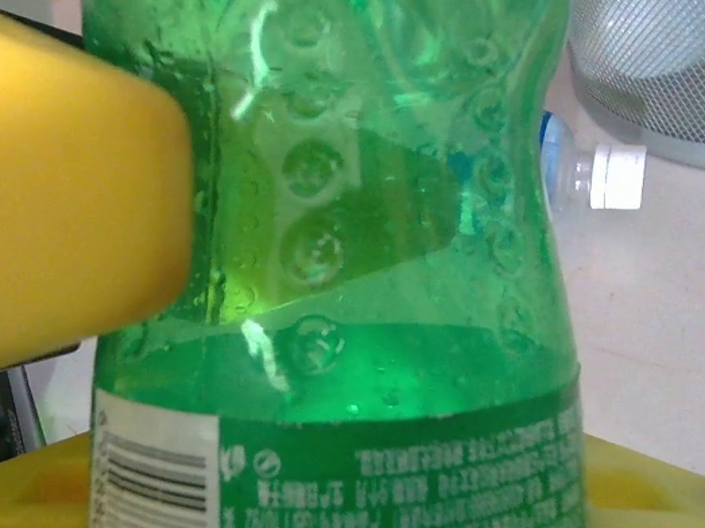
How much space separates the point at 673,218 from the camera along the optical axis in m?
0.267

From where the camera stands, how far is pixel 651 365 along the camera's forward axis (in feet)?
0.750

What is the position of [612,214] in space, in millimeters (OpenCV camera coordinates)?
(137, -26, 281)

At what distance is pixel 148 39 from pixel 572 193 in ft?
0.783

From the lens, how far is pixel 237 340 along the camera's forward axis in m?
0.046

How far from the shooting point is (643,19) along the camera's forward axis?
242 mm

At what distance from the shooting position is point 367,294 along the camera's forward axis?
4.8 centimetres

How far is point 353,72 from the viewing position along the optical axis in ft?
0.164

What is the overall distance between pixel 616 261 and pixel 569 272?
0.074 ft

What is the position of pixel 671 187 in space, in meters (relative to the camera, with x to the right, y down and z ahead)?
(0.167, -0.040, 0.278)

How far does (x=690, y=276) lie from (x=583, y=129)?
0.117m

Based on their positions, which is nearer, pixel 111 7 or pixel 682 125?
pixel 111 7

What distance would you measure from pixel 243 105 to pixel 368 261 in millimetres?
19

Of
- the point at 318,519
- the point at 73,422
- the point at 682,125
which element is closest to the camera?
the point at 318,519

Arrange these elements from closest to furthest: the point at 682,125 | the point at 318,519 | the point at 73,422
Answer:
the point at 318,519 → the point at 682,125 → the point at 73,422

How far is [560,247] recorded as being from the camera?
279mm

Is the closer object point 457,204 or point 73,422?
point 457,204

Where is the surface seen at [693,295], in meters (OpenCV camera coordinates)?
(0.153, 0.014, 0.241)

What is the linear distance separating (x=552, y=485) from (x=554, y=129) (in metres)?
0.228

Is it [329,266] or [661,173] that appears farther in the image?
[661,173]

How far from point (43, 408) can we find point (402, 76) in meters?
0.363

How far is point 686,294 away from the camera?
0.795ft

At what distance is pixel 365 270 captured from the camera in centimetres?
4.8
